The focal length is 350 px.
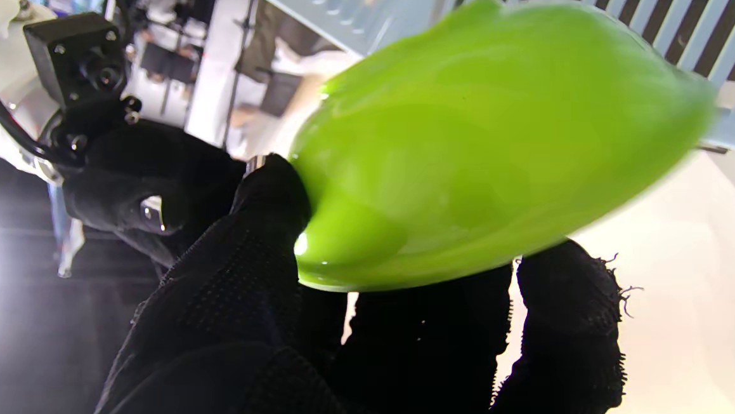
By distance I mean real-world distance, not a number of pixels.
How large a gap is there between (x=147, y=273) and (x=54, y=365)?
1.264 m

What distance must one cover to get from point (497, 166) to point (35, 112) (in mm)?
247

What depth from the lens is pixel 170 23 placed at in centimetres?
321.0

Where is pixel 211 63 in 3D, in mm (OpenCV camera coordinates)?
(-1192, -1090, 2633)

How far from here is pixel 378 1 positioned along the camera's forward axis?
351 millimetres

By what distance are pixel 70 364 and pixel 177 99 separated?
7.604 ft

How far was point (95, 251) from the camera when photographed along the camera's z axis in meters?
3.263

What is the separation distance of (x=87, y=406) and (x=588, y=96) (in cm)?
304.5

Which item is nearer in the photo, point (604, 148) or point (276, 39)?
point (604, 148)

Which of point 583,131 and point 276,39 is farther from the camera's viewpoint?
point 276,39

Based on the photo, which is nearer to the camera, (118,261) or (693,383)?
(693,383)

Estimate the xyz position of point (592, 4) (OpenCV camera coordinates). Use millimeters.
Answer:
(183, -164, 289)

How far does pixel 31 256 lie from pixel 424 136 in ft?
12.999

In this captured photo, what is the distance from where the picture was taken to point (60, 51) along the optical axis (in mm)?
164

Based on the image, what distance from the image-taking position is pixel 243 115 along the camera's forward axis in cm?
155.9

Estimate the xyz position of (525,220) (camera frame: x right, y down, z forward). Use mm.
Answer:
(39, 3, 86)

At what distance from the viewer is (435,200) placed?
9.1 centimetres

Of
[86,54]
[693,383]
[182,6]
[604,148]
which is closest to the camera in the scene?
[604,148]

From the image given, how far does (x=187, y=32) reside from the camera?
309.4 cm

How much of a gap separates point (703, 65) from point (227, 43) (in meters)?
2.849

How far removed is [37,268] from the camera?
8.991 feet

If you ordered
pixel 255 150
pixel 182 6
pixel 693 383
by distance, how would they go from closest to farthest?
1. pixel 693 383
2. pixel 255 150
3. pixel 182 6

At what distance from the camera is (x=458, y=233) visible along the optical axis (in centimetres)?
9.1
